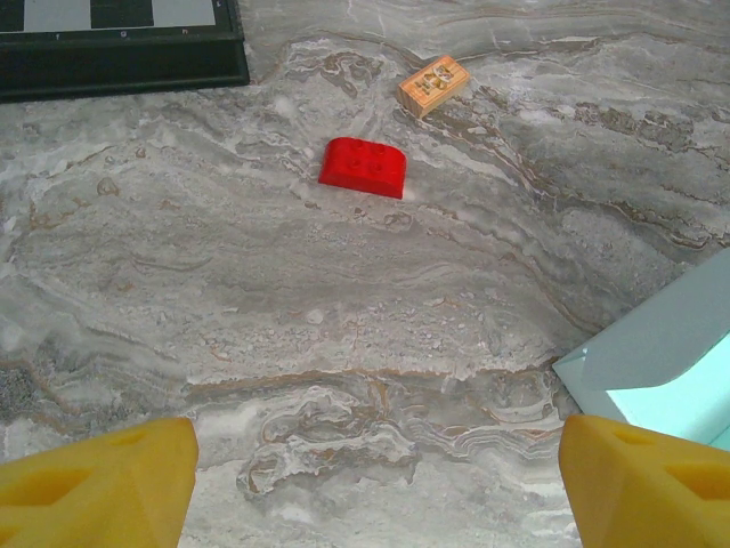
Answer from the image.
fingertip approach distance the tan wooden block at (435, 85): 12.9 inches
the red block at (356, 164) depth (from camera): 12.6 inches
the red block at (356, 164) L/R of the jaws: left
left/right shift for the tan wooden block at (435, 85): right 1.9 inches
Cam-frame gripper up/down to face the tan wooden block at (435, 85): up
